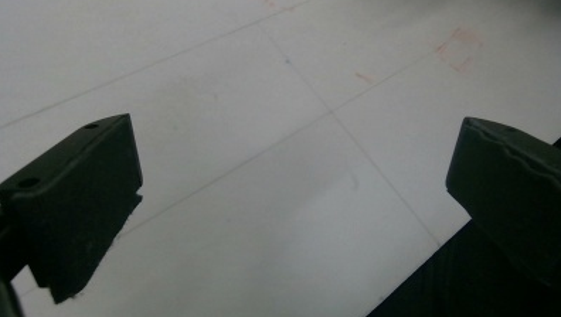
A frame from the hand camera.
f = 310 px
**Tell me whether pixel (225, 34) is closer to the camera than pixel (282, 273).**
No

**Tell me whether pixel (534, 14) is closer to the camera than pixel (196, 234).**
No

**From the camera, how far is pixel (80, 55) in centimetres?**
19.5 centimetres

